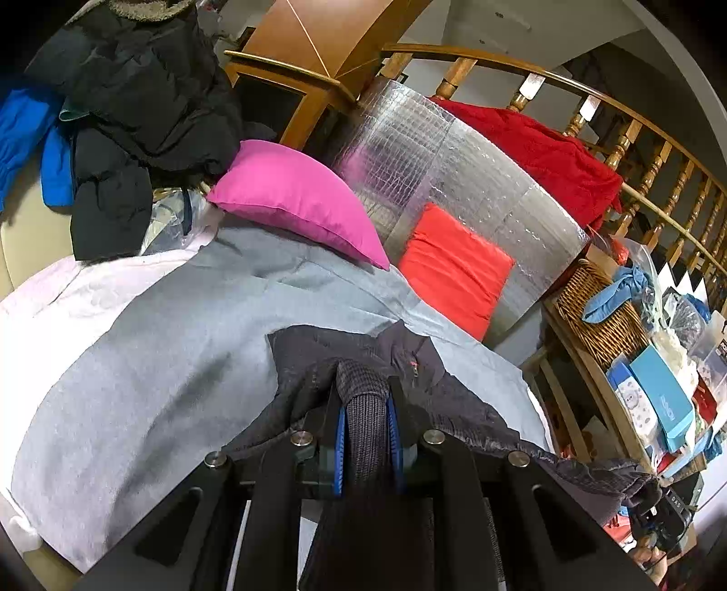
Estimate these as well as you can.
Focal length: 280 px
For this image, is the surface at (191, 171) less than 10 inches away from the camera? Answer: no
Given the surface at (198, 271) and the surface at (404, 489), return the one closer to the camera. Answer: the surface at (404, 489)
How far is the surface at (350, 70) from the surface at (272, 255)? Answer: 25.4 inches
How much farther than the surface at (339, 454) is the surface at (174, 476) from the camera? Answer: 4.9 inches
